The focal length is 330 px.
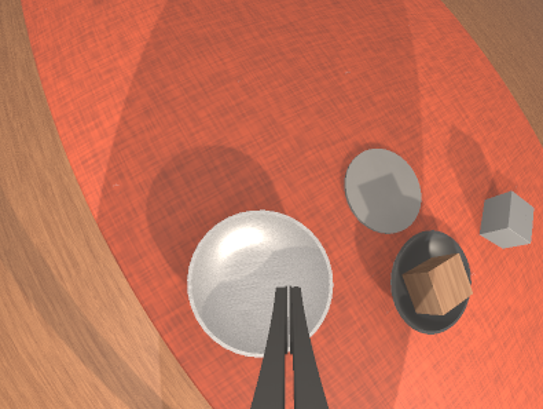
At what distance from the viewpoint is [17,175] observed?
37.15 inches

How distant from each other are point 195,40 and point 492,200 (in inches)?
15.04

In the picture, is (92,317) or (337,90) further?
(92,317)

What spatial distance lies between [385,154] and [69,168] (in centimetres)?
104.3

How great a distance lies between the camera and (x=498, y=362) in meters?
0.305

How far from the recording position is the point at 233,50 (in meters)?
0.329

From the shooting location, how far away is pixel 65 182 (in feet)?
3.205

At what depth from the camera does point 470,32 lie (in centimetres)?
159.9

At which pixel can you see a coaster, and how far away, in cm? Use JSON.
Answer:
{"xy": [382, 190], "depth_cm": 31.8}

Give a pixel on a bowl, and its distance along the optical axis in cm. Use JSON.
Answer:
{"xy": [252, 274], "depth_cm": 27.5}

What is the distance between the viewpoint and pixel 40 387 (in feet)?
2.616

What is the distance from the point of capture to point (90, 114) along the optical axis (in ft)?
0.931

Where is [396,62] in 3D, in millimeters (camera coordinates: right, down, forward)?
(153, -179, 372)

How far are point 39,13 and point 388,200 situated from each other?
18.48 inches

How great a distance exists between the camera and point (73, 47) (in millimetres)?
296

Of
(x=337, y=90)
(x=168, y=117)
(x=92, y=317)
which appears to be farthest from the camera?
(x=92, y=317)

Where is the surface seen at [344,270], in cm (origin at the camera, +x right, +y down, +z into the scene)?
(6.6, 6.0, 29.5)

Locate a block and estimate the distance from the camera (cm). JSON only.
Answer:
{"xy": [437, 284], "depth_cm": 25.8}

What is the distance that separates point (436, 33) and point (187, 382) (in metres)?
1.069
